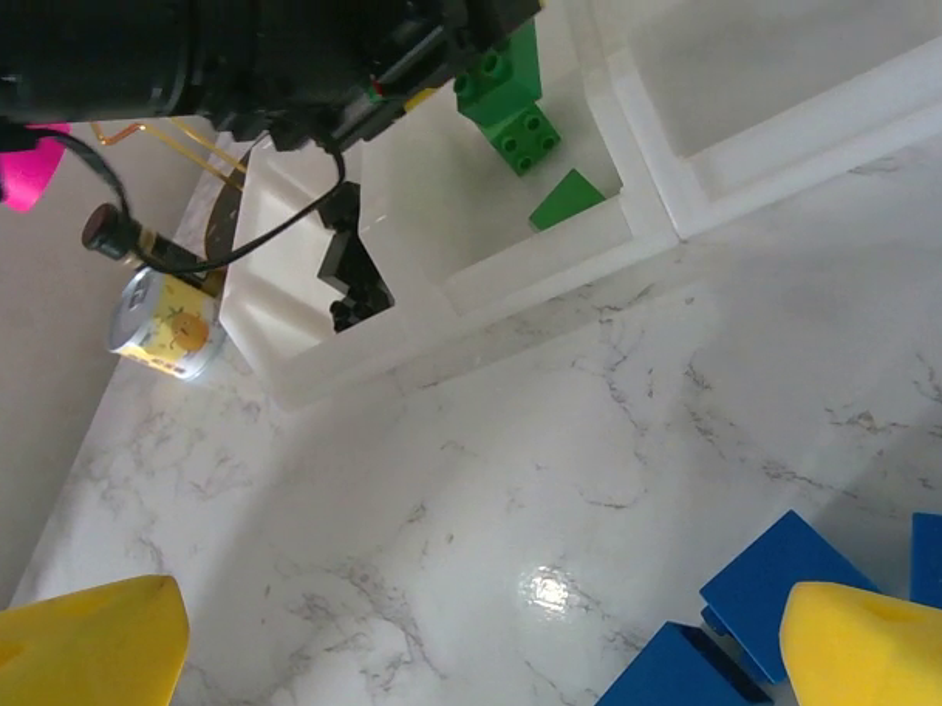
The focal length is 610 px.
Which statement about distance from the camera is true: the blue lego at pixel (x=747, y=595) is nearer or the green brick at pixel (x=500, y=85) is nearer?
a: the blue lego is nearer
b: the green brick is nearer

a

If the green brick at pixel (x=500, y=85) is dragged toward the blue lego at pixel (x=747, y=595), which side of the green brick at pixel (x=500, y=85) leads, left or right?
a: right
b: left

a

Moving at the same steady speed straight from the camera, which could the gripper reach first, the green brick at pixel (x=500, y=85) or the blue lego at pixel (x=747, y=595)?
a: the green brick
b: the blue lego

b

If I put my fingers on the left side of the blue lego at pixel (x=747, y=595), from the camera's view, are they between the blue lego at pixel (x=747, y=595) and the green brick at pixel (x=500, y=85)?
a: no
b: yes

b

